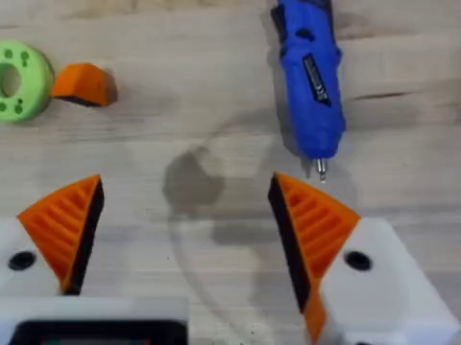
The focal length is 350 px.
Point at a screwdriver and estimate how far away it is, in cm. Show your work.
Position in the image: (308, 80)
Edge pixels: (286, 86), (337, 78)
Span in pixels = √((337 − 286)² + (86 − 78)²) = 52 px
Actual span ≈ 4.5 cm
Depth = focal length × actual span / span in pixels = 350 × 4.5 / 52 = 30.3 cm
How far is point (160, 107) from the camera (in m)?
0.376
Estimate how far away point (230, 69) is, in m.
0.364
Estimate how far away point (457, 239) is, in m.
0.342
